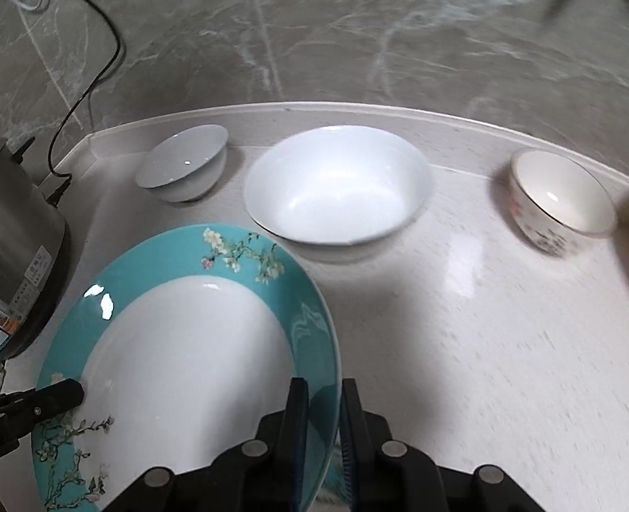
Q1. Is the big white bowl at x=337, y=185 set back farther from the camera than pixel x=147, y=316?
A1. yes

Q2. Give me the range from the camera to pixel x=266, y=449. (in cm)
A2. Pixel x=266, y=449 sits about 7 cm away.

Q3. Which of pixel x=128, y=144 and pixel x=539, y=384 is the camera farther from?
A3. pixel x=128, y=144

Q4. What's the range from the camera to pixel x=60, y=381? (in cm)
A4. Somewhere near 15 cm.

Q5. State how much farther from the camera pixel x=46, y=259 is than pixel x=517, y=357. (in cm)
A5. It's 9 cm deeper.

Q6. Distance from the big white bowl at x=337, y=185 to pixel x=46, y=259? (in cm)
A6. It's about 37 cm.

